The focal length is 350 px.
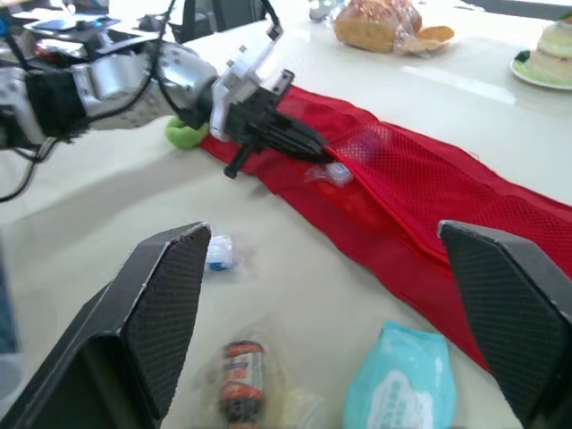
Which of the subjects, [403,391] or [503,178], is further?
[503,178]

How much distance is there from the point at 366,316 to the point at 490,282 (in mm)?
178

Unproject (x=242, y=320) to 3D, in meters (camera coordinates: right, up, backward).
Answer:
(-0.032, -0.076, -0.251)

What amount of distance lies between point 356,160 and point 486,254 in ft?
0.91

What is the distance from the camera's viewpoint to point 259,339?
22.4 cm

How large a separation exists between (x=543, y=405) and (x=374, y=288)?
202mm

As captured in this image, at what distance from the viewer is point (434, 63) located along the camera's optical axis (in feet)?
1.88

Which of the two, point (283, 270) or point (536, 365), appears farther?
point (283, 270)

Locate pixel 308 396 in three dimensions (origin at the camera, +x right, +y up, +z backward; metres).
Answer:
(0.013, -0.109, -0.208)

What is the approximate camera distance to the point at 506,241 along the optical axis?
0.248ft

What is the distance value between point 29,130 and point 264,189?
0.22 meters

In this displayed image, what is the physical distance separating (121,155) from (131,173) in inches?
1.96

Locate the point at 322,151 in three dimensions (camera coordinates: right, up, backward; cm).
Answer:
(3.4, 6.2, -34.2)

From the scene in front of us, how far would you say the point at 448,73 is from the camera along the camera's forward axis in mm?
539

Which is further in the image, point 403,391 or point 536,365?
point 403,391

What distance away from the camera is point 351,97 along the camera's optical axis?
49.7cm

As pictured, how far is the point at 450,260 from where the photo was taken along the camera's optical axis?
98 millimetres

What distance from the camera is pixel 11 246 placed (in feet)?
1.07

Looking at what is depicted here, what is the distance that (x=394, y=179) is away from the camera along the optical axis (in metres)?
0.34

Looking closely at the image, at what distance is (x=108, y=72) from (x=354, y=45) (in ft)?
1.61

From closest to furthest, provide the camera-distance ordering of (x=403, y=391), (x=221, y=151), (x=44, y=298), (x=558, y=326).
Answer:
1. (x=558, y=326)
2. (x=403, y=391)
3. (x=44, y=298)
4. (x=221, y=151)

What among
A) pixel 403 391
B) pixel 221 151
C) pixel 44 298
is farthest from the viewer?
pixel 221 151

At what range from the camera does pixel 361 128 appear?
1.283ft
